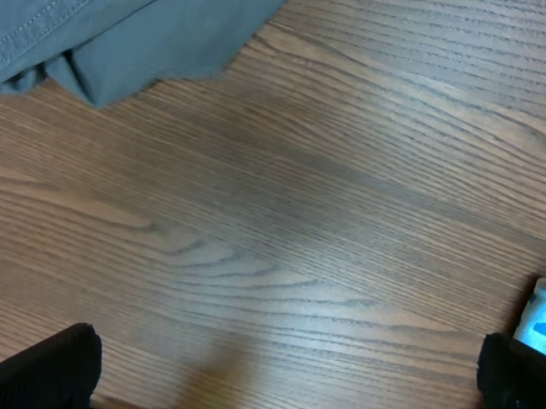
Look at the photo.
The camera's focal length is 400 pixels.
Operator: I want to touch the grey garment at pixel (106, 37). How should I move, in my own frame? (in cm) No need to be exact. Format: JSON Count right and down and forward as positive.
Robot: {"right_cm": -10, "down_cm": -6, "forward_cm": 15}
